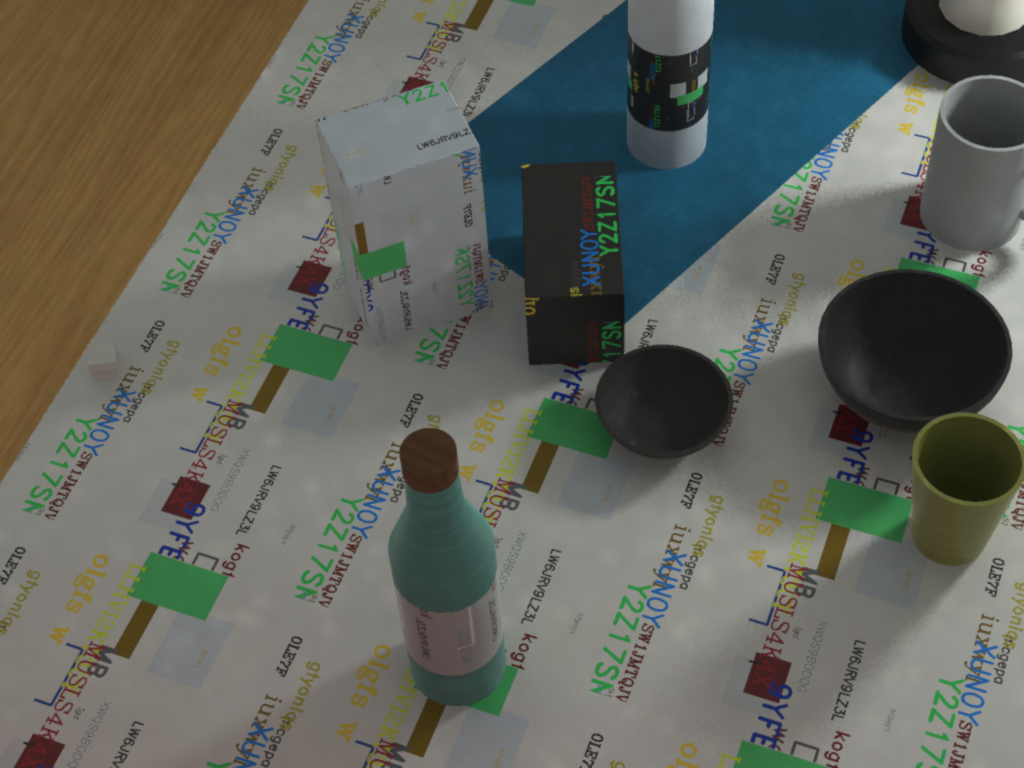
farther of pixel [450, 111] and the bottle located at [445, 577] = pixel [450, 111]
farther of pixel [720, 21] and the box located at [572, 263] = pixel [720, 21]
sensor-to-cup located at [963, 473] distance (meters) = 1.17
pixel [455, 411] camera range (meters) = 1.26
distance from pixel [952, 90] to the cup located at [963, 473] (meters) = 0.28
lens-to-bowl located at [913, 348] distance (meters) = 1.27
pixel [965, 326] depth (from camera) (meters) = 1.25
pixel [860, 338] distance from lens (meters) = 1.26
